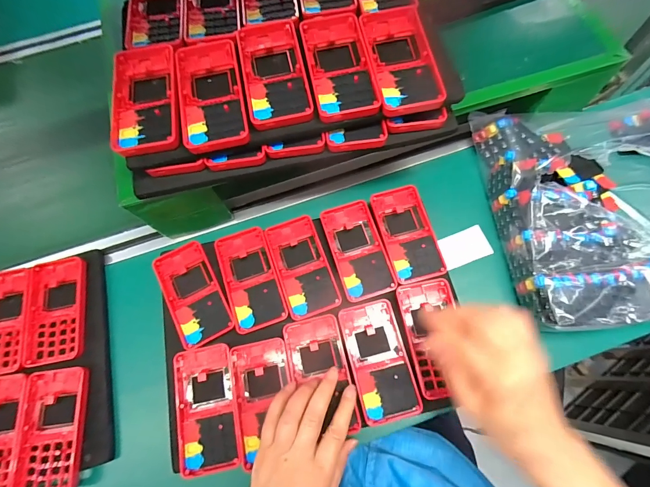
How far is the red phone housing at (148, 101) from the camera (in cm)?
33.6
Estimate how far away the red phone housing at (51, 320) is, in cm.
39.8
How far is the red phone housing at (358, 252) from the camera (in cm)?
40.5
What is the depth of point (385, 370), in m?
0.353
